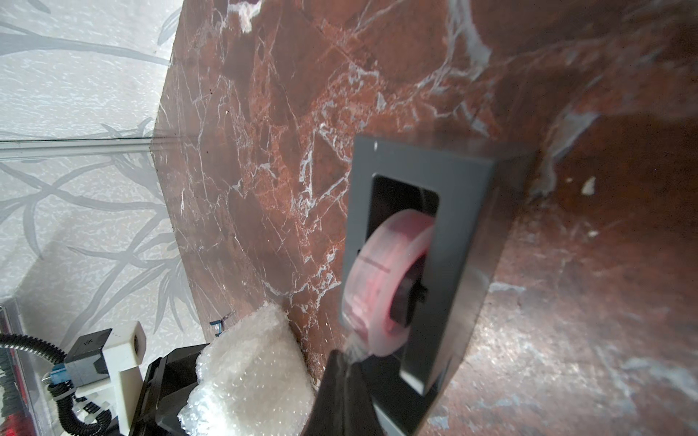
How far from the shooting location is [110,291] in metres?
0.668

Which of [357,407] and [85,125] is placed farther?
[85,125]

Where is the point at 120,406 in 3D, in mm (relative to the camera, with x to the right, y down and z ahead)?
(-199, 158, 221)

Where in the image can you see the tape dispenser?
[464,226]

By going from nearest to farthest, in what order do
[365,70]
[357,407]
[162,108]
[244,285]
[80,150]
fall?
[357,407], [365,70], [244,285], [162,108], [80,150]

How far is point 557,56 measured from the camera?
0.083 metres

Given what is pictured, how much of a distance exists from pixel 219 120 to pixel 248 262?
0.566 ft

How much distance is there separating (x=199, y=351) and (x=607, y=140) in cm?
36.7

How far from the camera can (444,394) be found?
14.9 cm

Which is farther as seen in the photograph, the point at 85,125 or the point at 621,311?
the point at 85,125

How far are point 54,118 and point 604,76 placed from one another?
84.6 centimetres

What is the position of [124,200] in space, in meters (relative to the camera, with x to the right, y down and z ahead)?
(-0.620, -0.049, 0.702)

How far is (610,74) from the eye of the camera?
7.6cm

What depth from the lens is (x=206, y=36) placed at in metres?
0.272

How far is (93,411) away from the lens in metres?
0.227

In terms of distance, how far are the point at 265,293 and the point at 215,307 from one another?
30.5 cm

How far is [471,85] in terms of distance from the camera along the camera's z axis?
10.3 cm

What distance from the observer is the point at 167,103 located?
1.490 feet
